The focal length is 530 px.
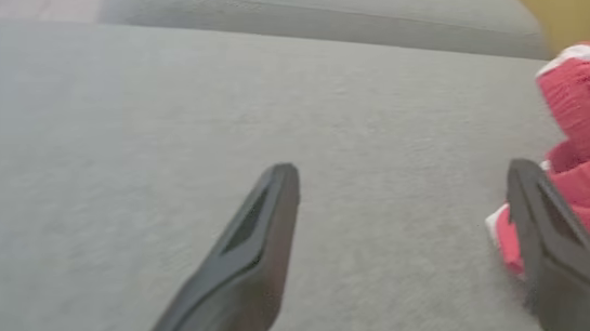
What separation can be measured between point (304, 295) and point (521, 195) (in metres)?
0.137

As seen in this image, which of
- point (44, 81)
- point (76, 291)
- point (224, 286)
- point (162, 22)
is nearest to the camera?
point (224, 286)

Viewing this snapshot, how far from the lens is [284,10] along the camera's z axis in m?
0.554

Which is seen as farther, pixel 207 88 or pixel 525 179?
pixel 207 88

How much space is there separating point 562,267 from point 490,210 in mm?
199

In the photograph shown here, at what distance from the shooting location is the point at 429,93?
13.87 inches

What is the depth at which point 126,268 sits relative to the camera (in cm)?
21.9

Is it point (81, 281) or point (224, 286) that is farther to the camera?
point (81, 281)

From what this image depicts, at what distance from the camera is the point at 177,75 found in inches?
13.08

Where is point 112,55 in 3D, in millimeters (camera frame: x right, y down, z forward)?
(-111, -68, 344)

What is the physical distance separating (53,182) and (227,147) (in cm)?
7.7

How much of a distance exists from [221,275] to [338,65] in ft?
0.978

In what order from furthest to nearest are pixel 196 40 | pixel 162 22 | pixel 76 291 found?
pixel 162 22 > pixel 196 40 > pixel 76 291

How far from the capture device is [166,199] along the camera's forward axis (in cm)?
24.8

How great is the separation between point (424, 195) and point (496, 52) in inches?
17.49

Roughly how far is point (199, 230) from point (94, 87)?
0.416 feet

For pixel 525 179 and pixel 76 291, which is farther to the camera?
pixel 76 291

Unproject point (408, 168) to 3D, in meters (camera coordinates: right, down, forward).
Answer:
(0.061, 0.002, 0.282)

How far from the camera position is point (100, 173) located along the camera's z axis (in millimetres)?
258

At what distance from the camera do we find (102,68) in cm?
33.0

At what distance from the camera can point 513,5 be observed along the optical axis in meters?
0.671

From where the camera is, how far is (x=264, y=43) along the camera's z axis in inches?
15.01

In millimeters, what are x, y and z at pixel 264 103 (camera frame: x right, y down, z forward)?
(-17, -37, 316)
